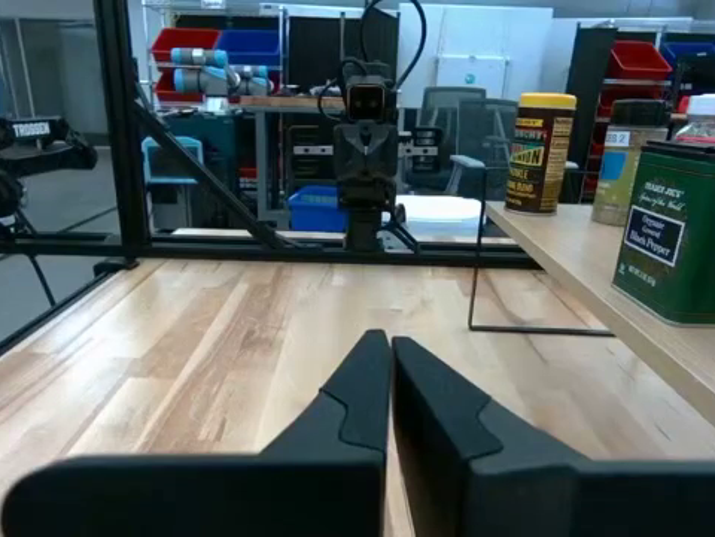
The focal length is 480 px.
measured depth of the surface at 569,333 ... 56.0 cm
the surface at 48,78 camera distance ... 402.6 cm
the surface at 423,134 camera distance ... 59.4 cm
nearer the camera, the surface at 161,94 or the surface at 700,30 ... the surface at 161,94
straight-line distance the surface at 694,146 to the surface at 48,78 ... 497.7 cm
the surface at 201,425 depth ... 37.7 cm
